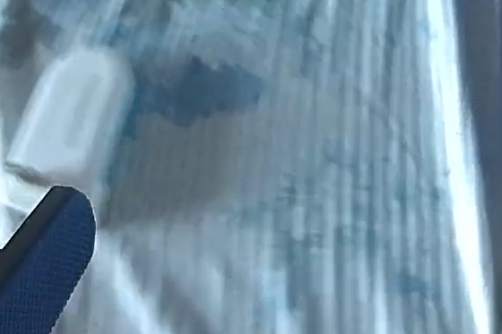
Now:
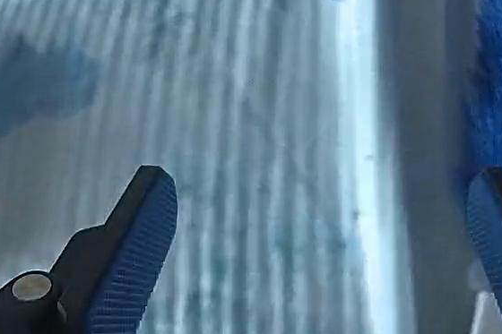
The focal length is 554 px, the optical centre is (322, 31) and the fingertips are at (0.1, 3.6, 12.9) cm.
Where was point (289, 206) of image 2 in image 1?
[403, 170]
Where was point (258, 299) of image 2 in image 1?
[383, 230]
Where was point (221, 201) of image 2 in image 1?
[357, 166]
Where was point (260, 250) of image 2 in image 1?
[384, 198]
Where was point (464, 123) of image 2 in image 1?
out of view
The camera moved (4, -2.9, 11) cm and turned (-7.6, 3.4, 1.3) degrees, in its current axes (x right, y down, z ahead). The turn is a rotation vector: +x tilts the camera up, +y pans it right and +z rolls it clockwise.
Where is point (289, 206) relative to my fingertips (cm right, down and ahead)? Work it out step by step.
In image 1: (403, 170)
Lens distortion: small
Without the rotation = (403, 170) rotated by (7.6, -3.4, -1.3) degrees = (370, 92)
Disparity in y = 92 - 206 = -114 px
Pixels from centre = 92 - 31 = 61 px
Depth = (focal length · move down - pixels from centre · move ahead) / disparity = (554 · (-2.9) - 61 · 11) / (-114) = (-1606.6 - 671) / (-114) = -2277.6 / (-114) = 20.0 cm
Right of the camera ≈ -1.2 cm
Down from the camera ≈ 6.6 cm
Offset = (right, down, depth) - fingertips = (-1.2, 6.6, 20.0) - (0.1, 3.6, 12.9) = (-1.3, 3.0, 7.1) cm
If I closed now, would that point be between the fingertips? no
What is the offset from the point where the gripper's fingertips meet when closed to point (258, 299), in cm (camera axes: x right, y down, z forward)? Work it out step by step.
In image 1: (383, 230)
Lens distortion: too large to triangulate
Estimated depth ≈ 17.8 cm
Right of the camera ≈ -2.2 cm
Down from the camera ≈ 9.4 cm
Offset = (right, down, depth) - fingertips = (-2.2, 9.4, 17.8) - (0.1, 3.6, 12.9) = (-2.3, 5.8, 4.9) cm
If I closed now, would that point be between the fingertips? no
